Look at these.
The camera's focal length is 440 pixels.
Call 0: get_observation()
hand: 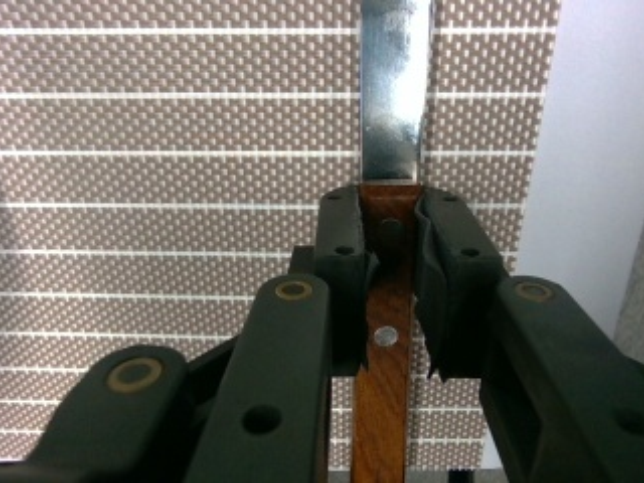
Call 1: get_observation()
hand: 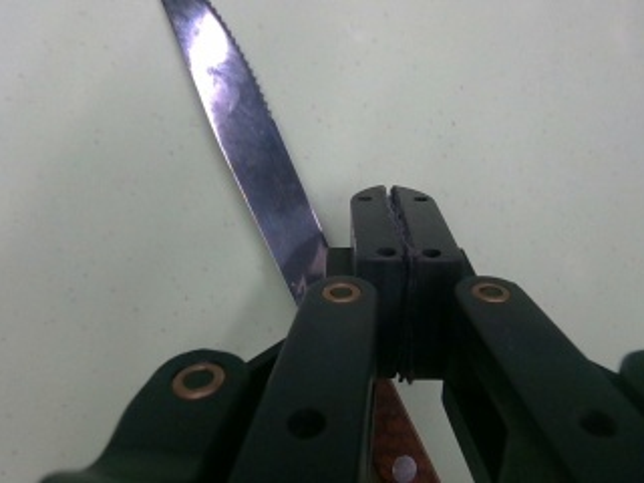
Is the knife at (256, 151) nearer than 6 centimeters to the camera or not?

no

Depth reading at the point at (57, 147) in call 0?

11 centimeters

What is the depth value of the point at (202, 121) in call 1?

12 centimeters

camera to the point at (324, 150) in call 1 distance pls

12 centimeters

